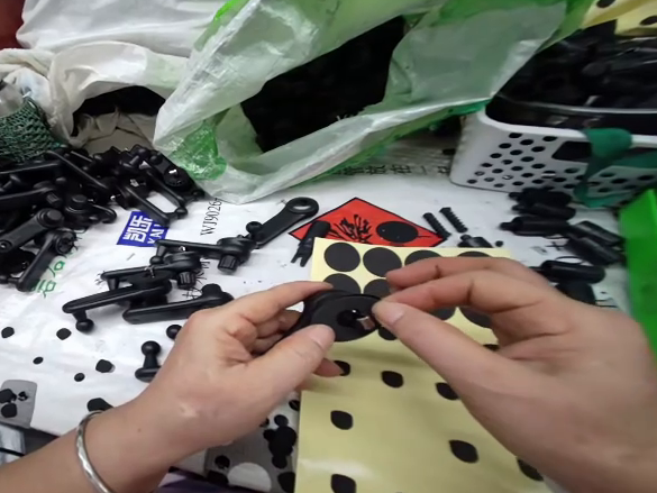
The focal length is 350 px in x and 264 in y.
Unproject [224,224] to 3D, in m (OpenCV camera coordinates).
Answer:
(-0.102, -0.030, 0.371)

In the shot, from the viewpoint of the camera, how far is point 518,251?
400mm

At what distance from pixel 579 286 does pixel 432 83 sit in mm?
245

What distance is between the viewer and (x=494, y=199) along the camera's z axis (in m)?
0.45

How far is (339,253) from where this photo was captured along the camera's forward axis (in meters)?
0.36

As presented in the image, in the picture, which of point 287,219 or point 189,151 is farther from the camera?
point 287,219

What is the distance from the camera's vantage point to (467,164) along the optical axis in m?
0.43

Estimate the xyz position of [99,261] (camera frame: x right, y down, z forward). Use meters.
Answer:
(-0.222, 0.024, 0.309)

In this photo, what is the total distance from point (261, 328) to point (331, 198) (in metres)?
0.26

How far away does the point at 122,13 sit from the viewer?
35.2cm

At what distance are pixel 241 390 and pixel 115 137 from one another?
0.53 metres

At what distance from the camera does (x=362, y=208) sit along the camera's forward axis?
16.46 inches

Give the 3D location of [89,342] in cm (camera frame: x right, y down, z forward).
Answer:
(-18.9, 11.4, 25.2)

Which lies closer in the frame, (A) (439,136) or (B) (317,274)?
(B) (317,274)

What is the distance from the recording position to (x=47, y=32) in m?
0.36

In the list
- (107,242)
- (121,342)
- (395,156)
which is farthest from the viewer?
(395,156)

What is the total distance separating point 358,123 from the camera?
1.159ft

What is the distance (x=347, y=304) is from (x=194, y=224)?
0.22 metres

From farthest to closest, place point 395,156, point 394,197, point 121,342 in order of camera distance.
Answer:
1. point 395,156
2. point 394,197
3. point 121,342

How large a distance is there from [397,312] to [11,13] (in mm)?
704

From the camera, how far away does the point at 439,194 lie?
445 mm

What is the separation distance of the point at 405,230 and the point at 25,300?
1.247 ft
